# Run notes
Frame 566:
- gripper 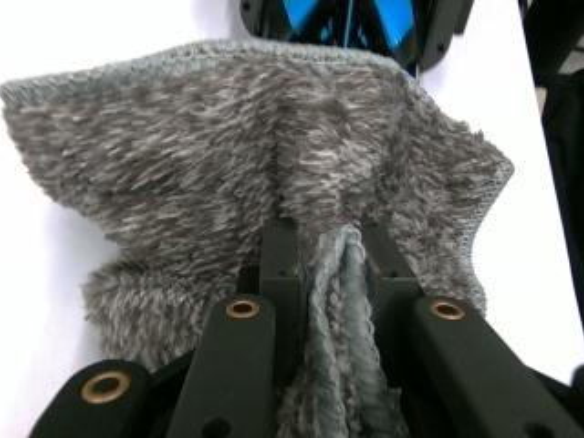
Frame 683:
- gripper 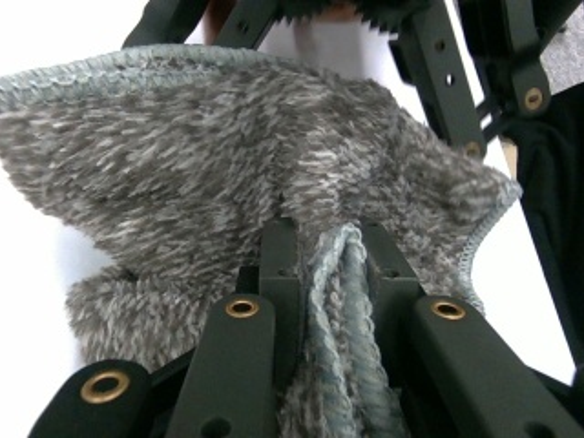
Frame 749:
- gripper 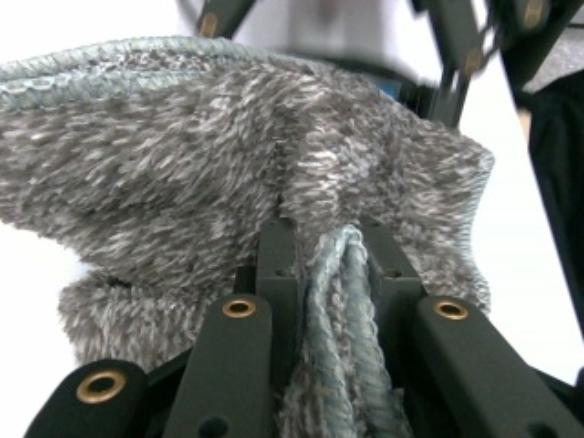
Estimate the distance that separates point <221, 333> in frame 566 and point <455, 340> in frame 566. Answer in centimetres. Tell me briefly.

Close to 3.7 centimeters.

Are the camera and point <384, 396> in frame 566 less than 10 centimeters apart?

Yes

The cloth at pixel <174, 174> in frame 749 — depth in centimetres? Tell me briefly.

About 8.9 centimeters from the camera.

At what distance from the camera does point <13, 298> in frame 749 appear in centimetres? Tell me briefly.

14.0 centimeters from the camera.

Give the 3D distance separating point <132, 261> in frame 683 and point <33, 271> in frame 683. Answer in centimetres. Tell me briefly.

Around 7.5 centimeters, point to point.

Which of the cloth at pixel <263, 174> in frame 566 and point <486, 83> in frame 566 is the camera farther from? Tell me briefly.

My answer is point <486, 83> in frame 566.

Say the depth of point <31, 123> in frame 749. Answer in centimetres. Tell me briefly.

The camera is 8.1 centimeters from point <31, 123> in frame 749.

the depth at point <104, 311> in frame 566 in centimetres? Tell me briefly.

Close to 10.2 centimeters.

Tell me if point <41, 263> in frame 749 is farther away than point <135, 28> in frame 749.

No

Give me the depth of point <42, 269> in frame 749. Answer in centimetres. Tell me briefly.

I'd estimate 14.4 centimeters.

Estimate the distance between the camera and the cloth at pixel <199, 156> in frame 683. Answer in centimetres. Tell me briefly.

9.3 centimeters or so.

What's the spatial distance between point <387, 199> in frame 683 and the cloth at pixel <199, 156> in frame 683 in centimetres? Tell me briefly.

About 4.7 centimeters.

